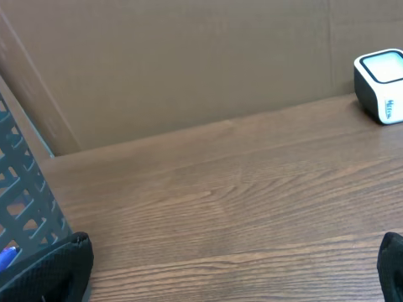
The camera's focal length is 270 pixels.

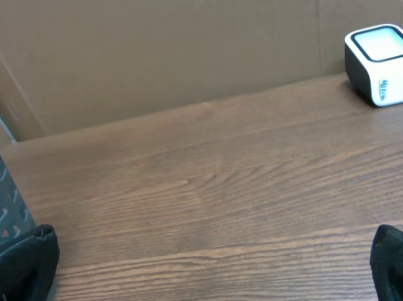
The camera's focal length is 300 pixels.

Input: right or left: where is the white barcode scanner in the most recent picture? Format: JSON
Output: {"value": "right"}
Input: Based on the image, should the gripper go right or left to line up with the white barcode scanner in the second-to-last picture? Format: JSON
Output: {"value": "right"}
